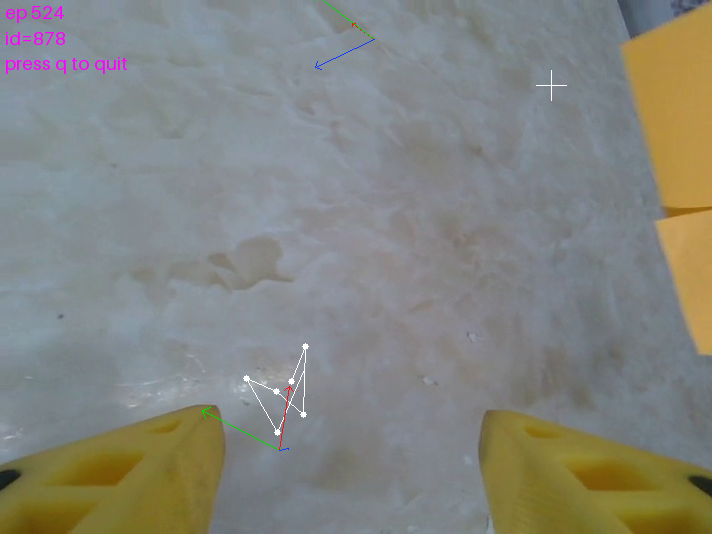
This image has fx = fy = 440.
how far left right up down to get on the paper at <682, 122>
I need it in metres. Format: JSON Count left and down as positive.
{"left_m": -0.172, "down_m": -0.042}

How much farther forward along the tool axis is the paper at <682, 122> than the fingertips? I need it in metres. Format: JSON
{"value_m": 0.169}

